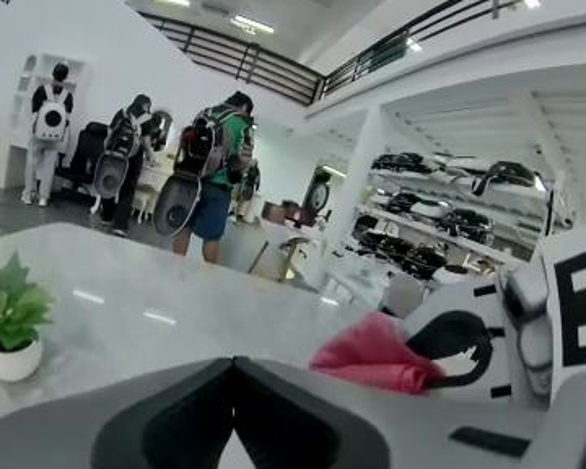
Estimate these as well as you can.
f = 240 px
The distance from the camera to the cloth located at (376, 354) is 16.3 centimetres.
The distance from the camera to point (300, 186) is 636.1 centimetres.
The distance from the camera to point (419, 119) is 330.5 centimetres.
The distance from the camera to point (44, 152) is 180.3 centimetres.
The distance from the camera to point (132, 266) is 41.9 centimetres.
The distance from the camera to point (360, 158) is 291.3 centimetres.
